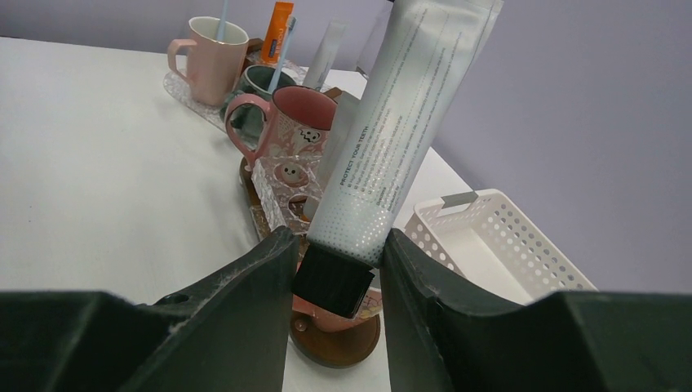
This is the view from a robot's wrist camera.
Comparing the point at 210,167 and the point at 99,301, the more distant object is the point at 210,167.
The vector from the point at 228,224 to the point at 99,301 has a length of 0.394 m.
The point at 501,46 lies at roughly 0.643 m from the camera.
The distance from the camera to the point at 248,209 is 0.443 m.
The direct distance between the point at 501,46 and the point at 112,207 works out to 0.667 m.
